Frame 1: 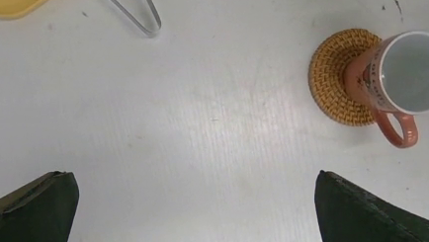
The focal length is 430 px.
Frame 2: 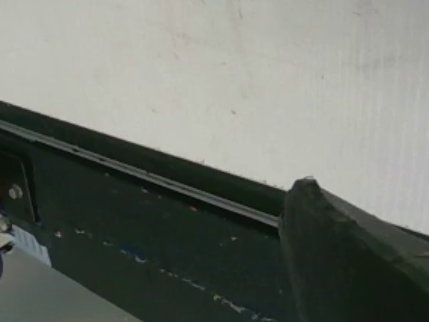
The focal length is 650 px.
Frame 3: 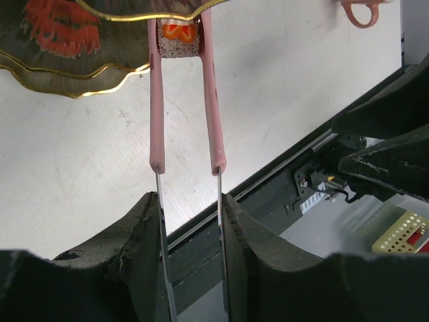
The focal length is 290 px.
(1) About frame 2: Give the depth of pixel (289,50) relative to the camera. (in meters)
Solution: Roughly 0.341 metres.
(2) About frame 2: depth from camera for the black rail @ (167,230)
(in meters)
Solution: It's roughly 0.468 metres from the lens.
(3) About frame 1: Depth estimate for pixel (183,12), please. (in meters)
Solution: It's roughly 0.423 metres from the lens.
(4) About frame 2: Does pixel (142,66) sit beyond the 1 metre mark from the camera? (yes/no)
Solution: No.
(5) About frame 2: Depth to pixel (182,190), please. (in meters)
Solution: I'd say 0.453 metres.
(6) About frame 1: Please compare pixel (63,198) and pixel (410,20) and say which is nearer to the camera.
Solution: Pixel (63,198) is in front.
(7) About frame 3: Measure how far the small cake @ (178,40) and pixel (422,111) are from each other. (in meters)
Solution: Looks like 0.275 metres.
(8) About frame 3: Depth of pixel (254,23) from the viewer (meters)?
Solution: Somewhere near 0.418 metres.
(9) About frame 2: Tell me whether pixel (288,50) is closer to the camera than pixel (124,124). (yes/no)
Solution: Yes.
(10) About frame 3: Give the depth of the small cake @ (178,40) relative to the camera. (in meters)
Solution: The depth is 0.163 metres.
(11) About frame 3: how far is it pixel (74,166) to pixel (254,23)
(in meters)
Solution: It comes to 0.314 metres.
